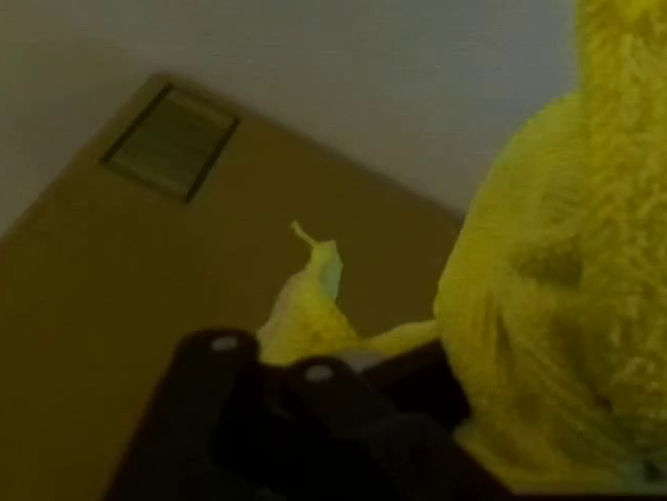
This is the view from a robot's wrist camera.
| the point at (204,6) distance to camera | 34.3 cm. |
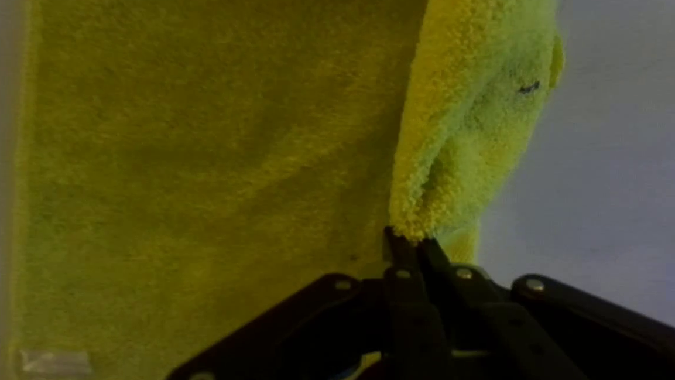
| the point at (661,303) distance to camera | 26.1 cm. |
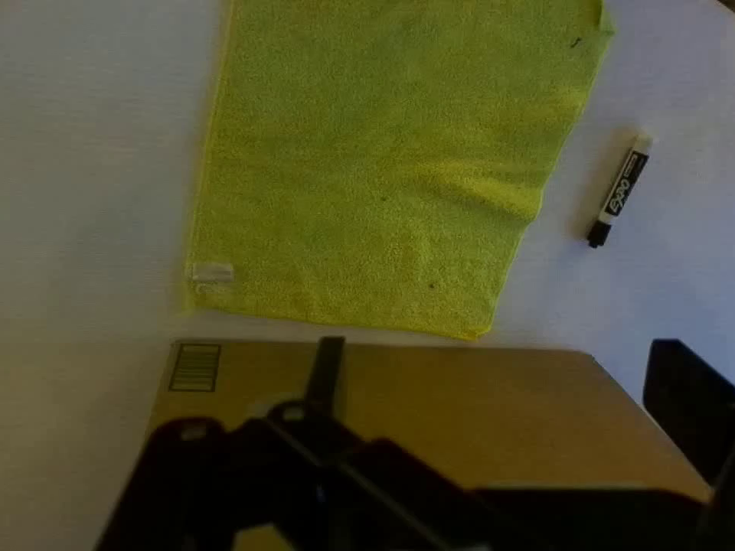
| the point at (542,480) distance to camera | 41.0 cm. |
